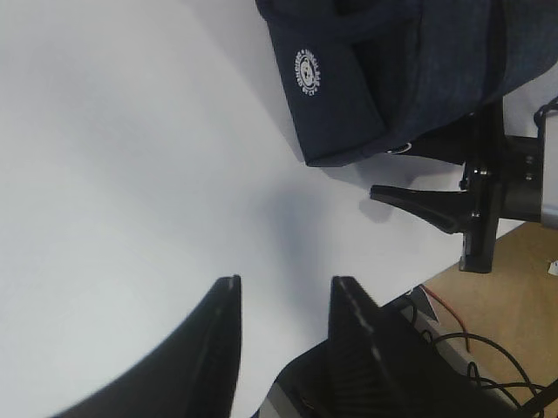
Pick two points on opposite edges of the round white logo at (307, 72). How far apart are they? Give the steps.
True size: about 3.4 cm
Edge pixels: (302, 49), (312, 95)
Size in pixels = sqrt((312 - 302)^2 + (95 - 49)^2) = 47 px
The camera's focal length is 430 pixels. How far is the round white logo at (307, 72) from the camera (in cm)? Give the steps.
Distance = focal length * true size / size in pixels = 430 * 3.4 / 47 = 31.1 cm
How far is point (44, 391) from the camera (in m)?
0.331
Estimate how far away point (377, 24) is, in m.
0.227
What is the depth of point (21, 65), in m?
0.341
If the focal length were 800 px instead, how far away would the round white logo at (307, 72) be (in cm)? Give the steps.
Distance = focal length * true size / size in pixels = 800 * 3.4 / 47 = 57.9 cm
